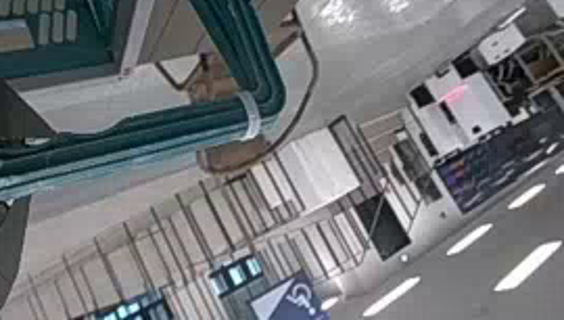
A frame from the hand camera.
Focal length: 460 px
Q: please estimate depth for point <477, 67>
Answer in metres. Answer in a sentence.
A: Measured from the camera, point <477, 67> is 6.17 m away.
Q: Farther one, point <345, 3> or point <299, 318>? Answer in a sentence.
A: Of point <345, 3> and point <299, 318>, the camera is farther from point <299, 318>.
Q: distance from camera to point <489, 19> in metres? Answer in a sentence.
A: The distance from the camera to point <489, 19> comes out to 5.23 m.
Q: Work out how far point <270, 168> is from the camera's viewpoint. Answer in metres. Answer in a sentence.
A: Point <270, 168> is at a depth of 5.28 m.
